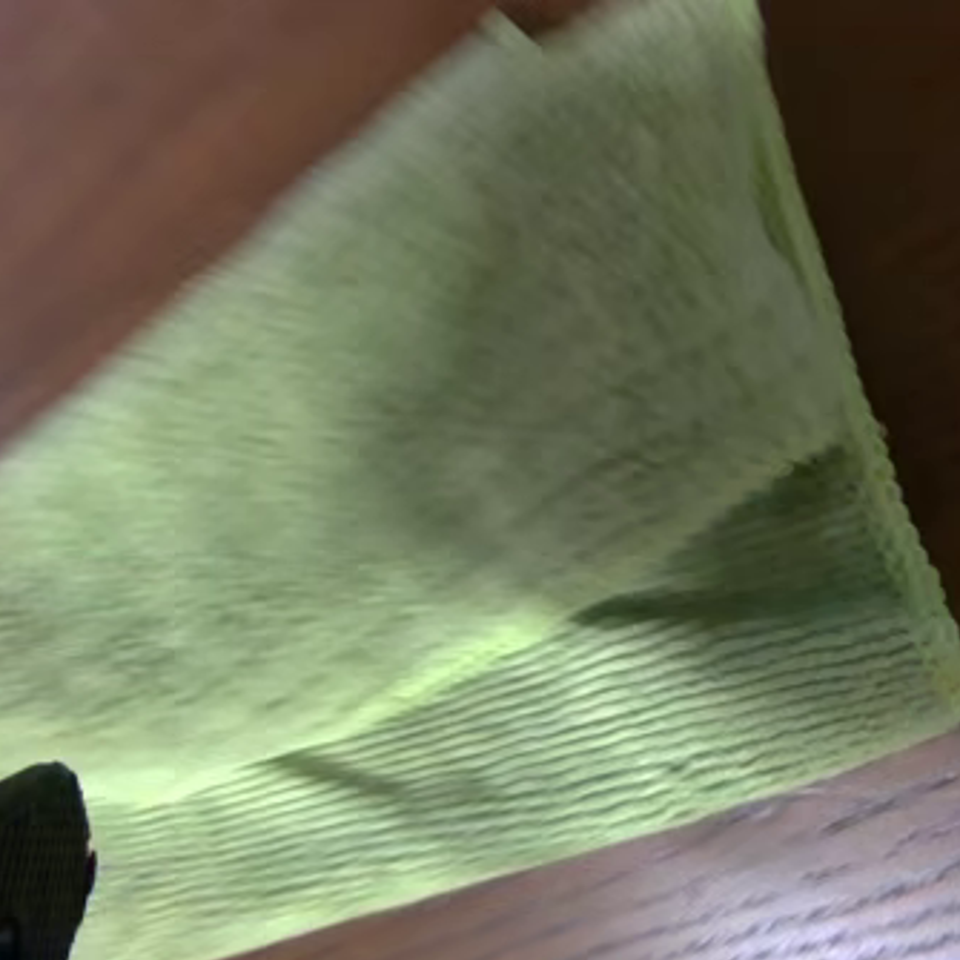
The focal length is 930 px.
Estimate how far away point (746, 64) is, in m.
0.129
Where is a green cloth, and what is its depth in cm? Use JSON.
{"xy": [437, 583], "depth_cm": 15.5}
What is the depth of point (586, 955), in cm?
14.8
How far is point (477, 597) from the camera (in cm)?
15.2
